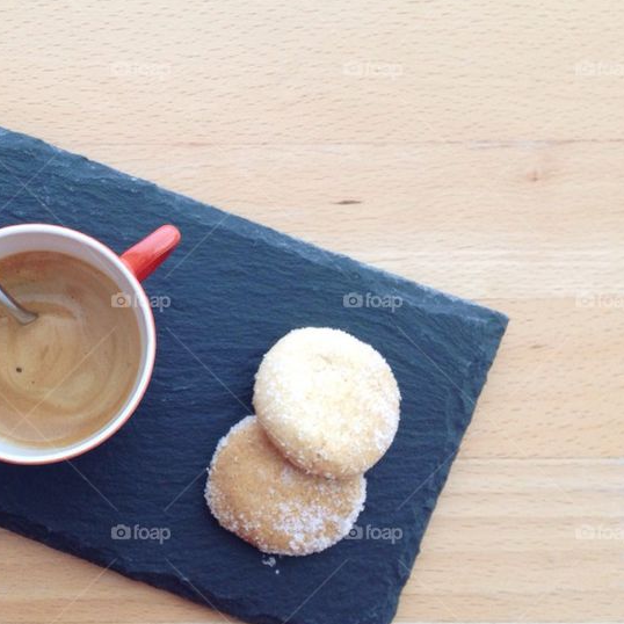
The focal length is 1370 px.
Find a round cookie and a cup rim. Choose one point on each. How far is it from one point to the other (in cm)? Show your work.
Round cookie: at (277, 495), depth ~ 40.3 cm
Cup rim: at (116, 419), depth ~ 37.5 cm
Difference in the image plane ~ 5.3 cm
Depth difference = 40.3 - 37.5 = 2.8 cm
Distance = sqrt(difference in the image plane**2 + depth difference**2) = sqrt(5.3**2 + 2.8**2) = 6.0 cm
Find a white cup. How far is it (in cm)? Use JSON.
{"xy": [8, 247], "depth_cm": 38.5}
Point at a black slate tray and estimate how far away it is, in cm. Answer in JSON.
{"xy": [186, 398], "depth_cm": 41.8}
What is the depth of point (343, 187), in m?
0.426
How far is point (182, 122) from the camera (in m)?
0.428
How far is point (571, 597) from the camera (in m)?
0.420
